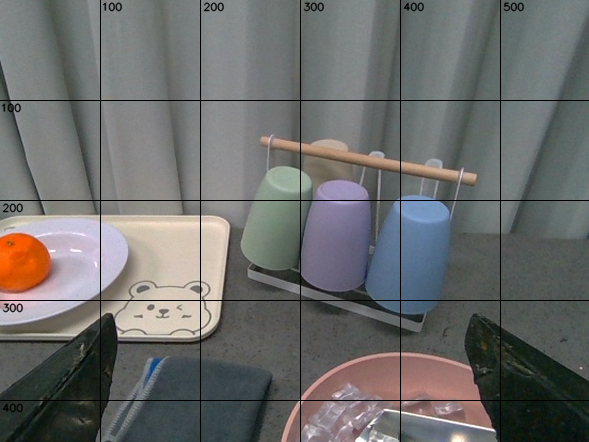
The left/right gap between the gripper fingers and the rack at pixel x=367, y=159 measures 128 mm to the right.
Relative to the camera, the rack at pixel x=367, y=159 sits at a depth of 487 mm.
